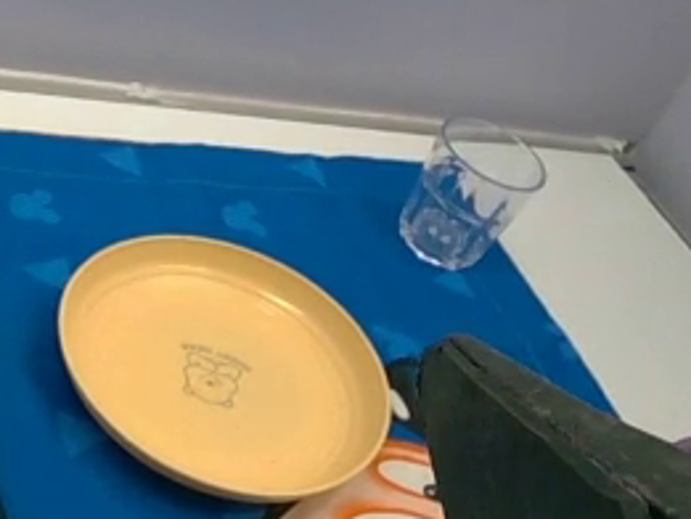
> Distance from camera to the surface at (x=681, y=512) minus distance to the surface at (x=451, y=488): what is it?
-0.058 m
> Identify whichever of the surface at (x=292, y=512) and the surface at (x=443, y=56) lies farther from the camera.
The surface at (x=443, y=56)
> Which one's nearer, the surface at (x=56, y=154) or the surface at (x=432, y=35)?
The surface at (x=56, y=154)
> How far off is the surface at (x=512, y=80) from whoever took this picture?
0.976 m
